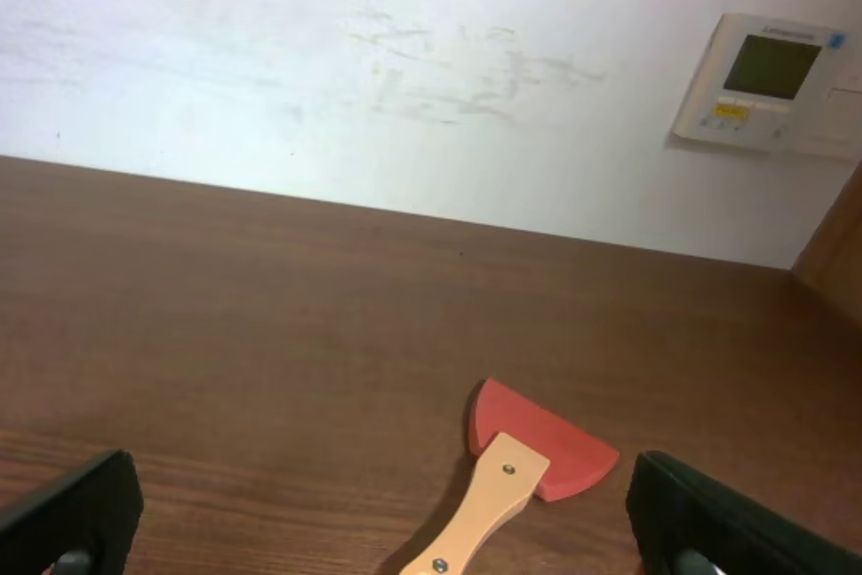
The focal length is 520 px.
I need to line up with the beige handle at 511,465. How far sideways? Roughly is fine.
Around 7 centimeters to the right.
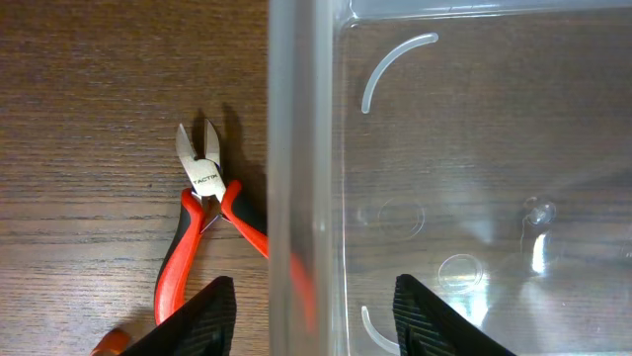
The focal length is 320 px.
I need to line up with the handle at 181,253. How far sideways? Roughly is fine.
Around 6 centimeters to the left.
